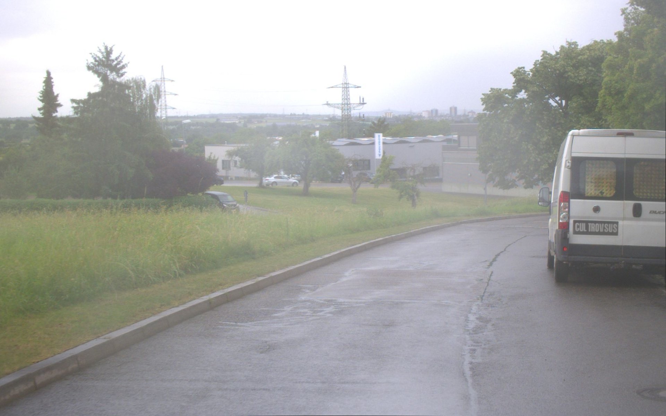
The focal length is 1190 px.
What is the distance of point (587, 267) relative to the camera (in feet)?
63.1

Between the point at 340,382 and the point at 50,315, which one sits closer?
the point at 340,382

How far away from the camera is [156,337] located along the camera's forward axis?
1193 cm

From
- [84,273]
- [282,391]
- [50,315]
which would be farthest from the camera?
[84,273]

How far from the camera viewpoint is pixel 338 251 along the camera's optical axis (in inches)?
995

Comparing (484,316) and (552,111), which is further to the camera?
(552,111)

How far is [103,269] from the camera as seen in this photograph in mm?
14515

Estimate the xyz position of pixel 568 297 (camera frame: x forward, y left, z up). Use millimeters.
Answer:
(16884, -3371, -1326)

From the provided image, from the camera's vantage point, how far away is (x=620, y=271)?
1934cm

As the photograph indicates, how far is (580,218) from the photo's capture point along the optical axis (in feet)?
61.5

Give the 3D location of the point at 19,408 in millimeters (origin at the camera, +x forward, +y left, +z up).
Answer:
(8194, 2148, -1402)

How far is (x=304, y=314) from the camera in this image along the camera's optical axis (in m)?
14.5

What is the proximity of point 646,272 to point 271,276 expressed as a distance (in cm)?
615

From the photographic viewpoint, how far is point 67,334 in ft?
36.4

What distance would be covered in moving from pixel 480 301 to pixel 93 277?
5.28m

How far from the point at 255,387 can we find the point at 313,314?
5717mm

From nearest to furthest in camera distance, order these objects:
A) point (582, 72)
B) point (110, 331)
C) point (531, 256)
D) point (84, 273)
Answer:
point (110, 331)
point (84, 273)
point (531, 256)
point (582, 72)

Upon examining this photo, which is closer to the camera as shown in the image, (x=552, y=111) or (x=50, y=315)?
(x=50, y=315)

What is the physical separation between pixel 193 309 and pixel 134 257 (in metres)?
2.39

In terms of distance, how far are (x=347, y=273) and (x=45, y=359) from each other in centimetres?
1187

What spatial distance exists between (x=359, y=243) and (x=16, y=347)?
18.1 metres

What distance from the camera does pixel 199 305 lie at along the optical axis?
1406 cm

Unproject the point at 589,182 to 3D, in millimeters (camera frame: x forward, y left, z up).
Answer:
(18731, -4071, 329)
